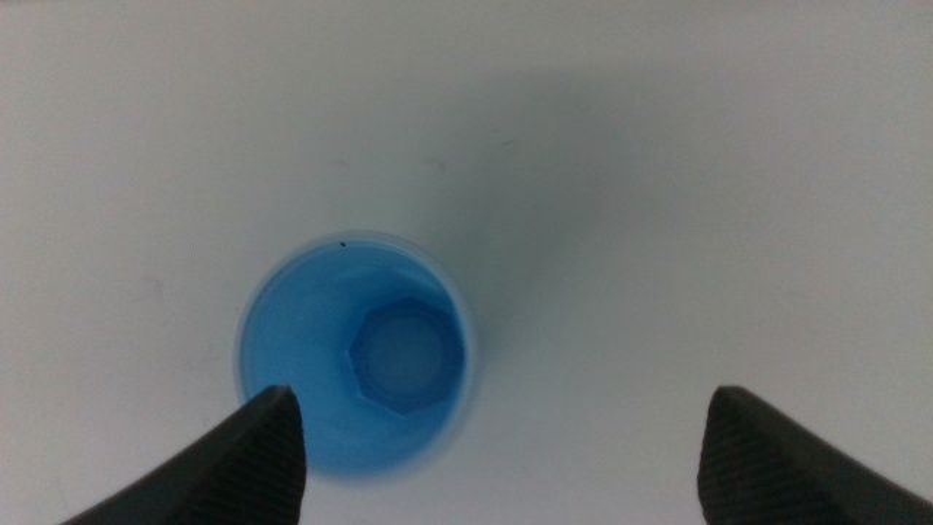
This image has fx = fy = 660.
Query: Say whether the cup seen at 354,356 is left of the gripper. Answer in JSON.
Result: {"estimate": true}
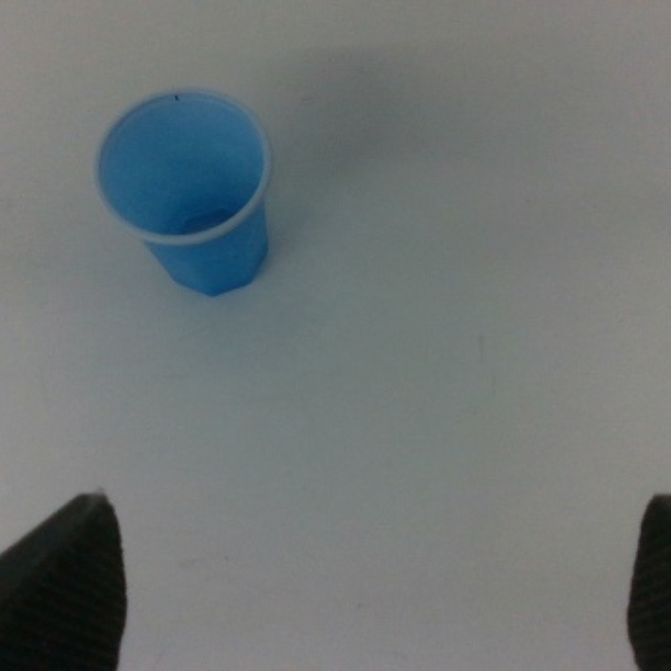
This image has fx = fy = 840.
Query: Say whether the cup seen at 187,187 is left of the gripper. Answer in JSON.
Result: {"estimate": true}
